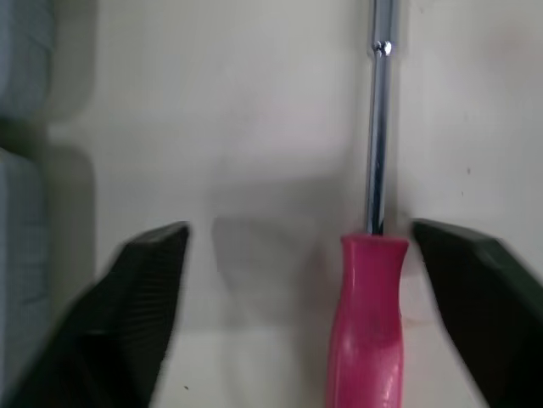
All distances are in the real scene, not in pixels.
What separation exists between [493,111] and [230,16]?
0.288 ft

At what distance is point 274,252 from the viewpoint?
10.7 cm

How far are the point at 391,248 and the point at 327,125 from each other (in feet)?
0.139

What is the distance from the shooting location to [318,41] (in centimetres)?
10.5

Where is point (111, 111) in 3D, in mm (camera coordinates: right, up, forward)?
(-55, 32, 113)

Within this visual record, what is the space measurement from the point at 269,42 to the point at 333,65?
2.3 centimetres

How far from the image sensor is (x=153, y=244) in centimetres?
7.4

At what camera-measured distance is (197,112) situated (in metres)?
0.111

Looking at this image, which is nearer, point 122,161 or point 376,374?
point 376,374

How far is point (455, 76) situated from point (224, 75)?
72mm

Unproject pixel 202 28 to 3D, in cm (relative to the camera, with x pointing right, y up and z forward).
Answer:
(-2.3, 5.9, 11.1)

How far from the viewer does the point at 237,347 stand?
0.108m

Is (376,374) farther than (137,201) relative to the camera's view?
No

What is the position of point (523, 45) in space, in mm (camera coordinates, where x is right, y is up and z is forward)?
(75, 47, 98)

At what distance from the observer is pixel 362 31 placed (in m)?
0.103

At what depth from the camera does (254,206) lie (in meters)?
0.108

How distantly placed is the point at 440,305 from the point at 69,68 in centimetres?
13.8

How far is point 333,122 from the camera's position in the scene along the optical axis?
4.09 inches

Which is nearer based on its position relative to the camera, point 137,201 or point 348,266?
point 348,266

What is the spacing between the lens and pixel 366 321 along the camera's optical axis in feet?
0.290
